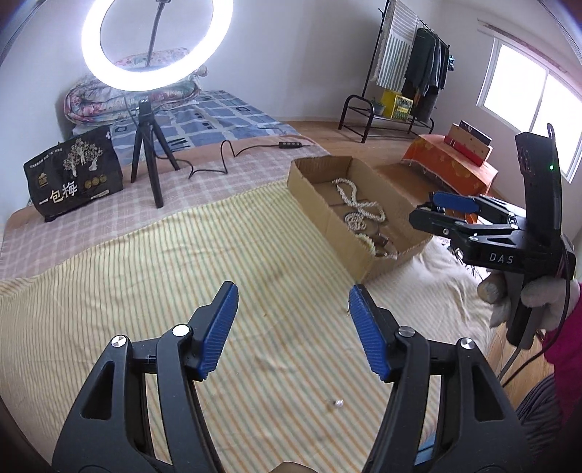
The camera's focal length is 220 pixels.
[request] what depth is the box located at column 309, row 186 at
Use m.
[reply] 0.361
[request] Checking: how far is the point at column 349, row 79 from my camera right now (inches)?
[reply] 71.7
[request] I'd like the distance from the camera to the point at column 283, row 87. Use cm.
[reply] 160.6
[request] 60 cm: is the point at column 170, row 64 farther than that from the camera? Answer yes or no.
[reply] no
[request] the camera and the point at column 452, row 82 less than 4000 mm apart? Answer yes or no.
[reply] yes
